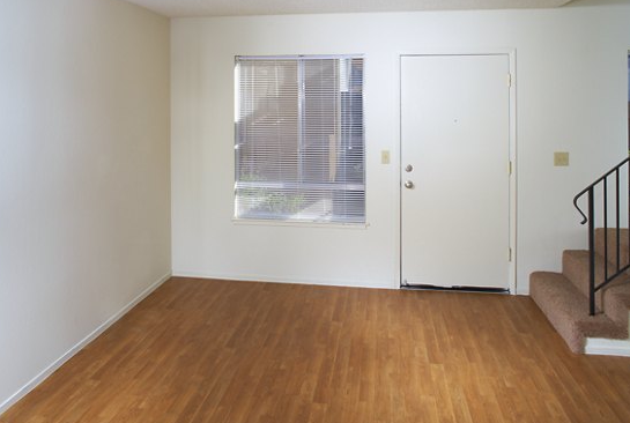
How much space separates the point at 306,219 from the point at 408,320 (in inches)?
54.2

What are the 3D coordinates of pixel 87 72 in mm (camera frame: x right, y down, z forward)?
(-1475, -901, 3427)

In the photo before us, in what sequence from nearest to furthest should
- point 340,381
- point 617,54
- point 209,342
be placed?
1. point 340,381
2. point 209,342
3. point 617,54

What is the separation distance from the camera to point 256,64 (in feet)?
15.6

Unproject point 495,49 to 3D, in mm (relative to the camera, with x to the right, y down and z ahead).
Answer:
(1480, -1333, 4392)

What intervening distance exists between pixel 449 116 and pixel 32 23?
312 cm

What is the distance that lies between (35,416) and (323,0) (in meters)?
3.34

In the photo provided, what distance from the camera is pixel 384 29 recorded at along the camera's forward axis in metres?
4.53

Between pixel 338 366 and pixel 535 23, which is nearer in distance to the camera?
pixel 338 366

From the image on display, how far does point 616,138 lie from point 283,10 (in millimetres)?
2892

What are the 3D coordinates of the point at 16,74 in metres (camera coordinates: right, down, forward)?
(-1.54, -0.71, 2.73)

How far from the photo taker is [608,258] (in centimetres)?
397

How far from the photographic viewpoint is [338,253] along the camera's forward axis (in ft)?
15.6

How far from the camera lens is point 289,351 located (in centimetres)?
334

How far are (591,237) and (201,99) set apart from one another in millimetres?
3352

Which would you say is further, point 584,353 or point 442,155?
point 442,155

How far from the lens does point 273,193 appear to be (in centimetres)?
483

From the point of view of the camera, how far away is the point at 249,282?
4.86 m

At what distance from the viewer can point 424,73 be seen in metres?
4.50

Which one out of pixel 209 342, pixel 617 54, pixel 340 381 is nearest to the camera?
pixel 340 381

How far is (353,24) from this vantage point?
4.57 meters

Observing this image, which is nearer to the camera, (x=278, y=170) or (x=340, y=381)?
(x=340, y=381)

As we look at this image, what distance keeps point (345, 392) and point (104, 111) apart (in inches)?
97.3
